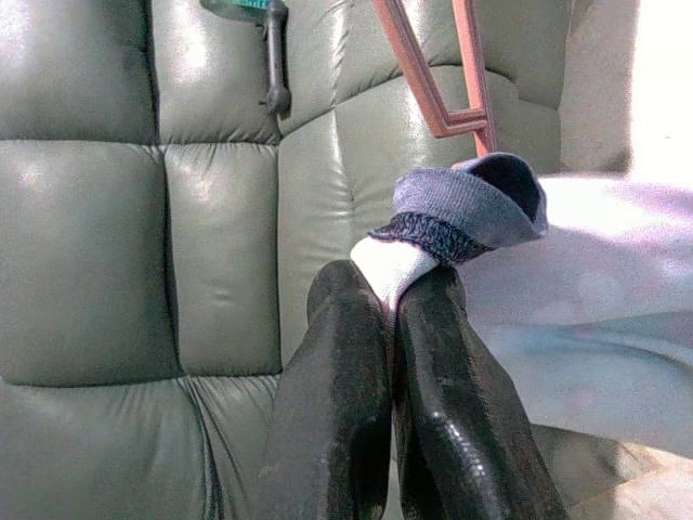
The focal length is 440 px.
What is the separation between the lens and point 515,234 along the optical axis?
8.6 cm

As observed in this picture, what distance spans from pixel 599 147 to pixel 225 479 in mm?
996

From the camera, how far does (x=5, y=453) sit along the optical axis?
86.6 centimetres

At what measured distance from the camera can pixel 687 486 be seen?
27.17 inches

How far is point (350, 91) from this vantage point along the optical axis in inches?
27.18

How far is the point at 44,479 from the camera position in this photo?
2.812 ft

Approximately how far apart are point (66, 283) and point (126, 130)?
34.3cm

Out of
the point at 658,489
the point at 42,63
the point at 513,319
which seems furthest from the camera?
the point at 42,63

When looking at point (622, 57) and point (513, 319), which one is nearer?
point (513, 319)

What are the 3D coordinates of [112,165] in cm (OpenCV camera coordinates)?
(-49.8, -20.0, 90.5)

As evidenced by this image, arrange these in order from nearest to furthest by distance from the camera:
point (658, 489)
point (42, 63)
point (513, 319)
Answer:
point (513, 319)
point (658, 489)
point (42, 63)

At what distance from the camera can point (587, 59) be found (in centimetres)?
79.0

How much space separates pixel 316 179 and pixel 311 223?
0.081 meters

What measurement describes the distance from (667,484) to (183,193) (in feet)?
3.457

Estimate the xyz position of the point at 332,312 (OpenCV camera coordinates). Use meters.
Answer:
(-0.003, 0.009, 0.073)

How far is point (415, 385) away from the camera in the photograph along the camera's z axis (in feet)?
0.202

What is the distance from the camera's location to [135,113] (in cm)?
92.8

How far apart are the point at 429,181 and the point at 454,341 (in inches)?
1.31

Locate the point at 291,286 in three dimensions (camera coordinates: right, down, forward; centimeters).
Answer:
(-11.5, 5.3, 87.4)

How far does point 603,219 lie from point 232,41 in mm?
962

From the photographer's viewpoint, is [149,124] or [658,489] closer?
[658,489]

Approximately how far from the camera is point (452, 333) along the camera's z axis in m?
0.069

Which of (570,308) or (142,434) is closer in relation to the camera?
(570,308)
